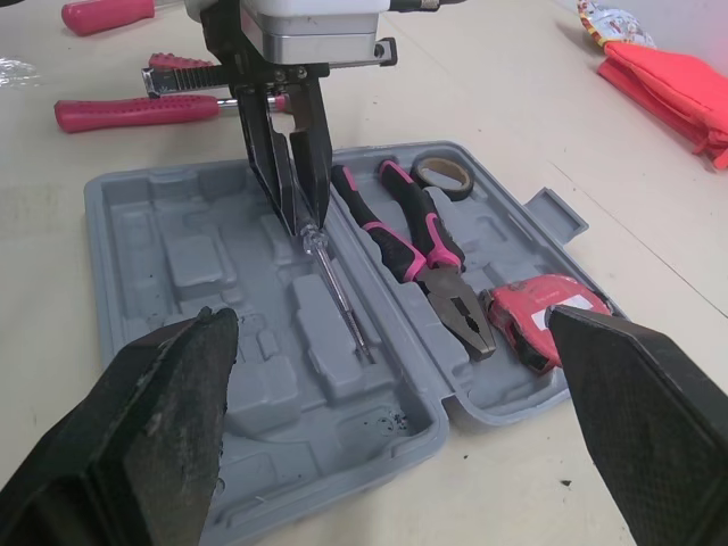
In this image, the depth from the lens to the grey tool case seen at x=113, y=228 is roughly 23.1 cm.
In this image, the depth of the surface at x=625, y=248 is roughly 32.1 cm.
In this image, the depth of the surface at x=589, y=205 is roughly 35.2 cm.
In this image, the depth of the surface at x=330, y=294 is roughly 21.9 cm.
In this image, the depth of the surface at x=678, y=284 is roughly 30.5 cm.
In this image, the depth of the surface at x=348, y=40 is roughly 14.6 cm.
